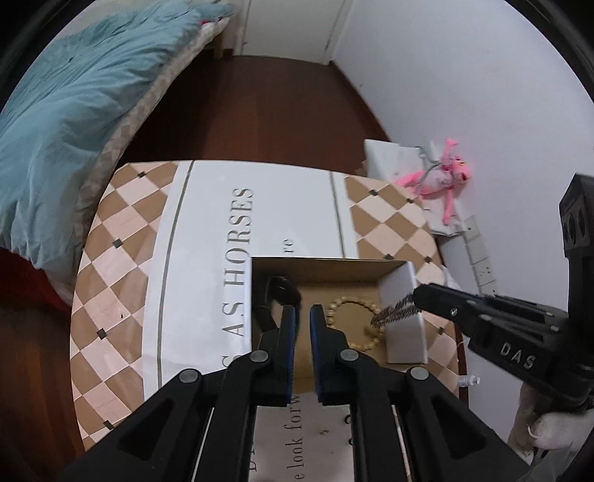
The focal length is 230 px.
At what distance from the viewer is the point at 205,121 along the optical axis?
97.9 centimetres

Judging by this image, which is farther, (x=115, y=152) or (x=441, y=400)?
(x=115, y=152)

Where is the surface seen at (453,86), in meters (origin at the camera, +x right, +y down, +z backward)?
(0.658, -0.706, -0.598)

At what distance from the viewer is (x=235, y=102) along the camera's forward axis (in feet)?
3.604

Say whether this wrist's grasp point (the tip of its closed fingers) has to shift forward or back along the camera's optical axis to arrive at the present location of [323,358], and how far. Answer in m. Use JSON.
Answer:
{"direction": "back", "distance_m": 0.055}

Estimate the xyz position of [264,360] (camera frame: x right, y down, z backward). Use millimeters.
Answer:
(-12, 37, -72)

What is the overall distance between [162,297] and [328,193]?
0.275m

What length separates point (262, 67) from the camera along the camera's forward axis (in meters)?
1.402

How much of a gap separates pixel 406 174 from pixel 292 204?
719 mm

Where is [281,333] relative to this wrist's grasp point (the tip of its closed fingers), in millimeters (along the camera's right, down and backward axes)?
(-7, -1, 41)

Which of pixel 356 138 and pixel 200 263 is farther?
pixel 356 138

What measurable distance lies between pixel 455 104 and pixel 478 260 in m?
0.650

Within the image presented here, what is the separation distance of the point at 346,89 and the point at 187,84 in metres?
1.233

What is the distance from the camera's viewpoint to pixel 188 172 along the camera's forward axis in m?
0.300

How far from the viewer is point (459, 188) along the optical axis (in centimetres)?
70.8

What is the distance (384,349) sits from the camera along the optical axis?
10.17 inches

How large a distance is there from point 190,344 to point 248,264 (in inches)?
4.64

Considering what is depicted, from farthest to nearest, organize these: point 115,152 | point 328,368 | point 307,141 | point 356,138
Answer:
point 356,138 > point 307,141 > point 115,152 > point 328,368

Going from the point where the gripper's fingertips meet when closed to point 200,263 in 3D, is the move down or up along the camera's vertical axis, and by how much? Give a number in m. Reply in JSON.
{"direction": "up", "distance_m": 0.021}

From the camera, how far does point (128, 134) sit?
1.147 feet

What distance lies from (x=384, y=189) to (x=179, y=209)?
0.337 metres

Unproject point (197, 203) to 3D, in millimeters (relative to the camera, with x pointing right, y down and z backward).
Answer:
(-137, -67, -284)

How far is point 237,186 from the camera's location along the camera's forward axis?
0.310 m

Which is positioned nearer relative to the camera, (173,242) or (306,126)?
(173,242)

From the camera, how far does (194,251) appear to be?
25.7 centimetres

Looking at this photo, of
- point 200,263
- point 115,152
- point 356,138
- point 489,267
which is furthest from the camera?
point 356,138

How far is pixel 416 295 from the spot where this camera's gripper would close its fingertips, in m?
0.090
